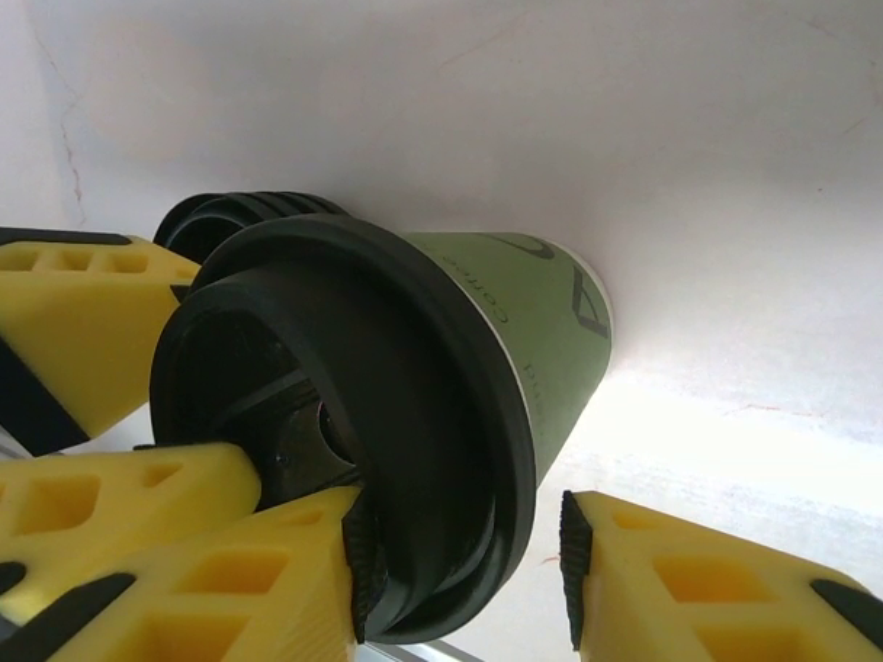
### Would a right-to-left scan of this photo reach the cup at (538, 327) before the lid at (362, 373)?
yes

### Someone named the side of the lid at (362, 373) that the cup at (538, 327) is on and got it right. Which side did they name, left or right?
right

